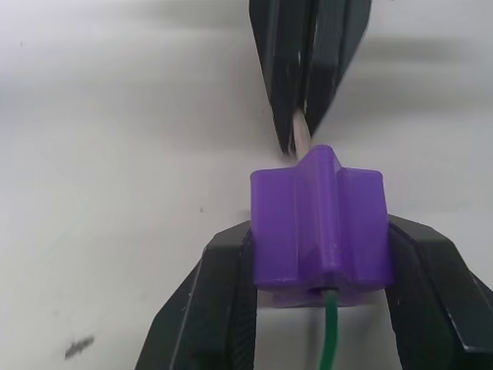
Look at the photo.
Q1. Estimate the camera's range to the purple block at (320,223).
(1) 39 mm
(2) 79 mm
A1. 2

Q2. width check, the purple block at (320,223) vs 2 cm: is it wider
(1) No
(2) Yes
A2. 2

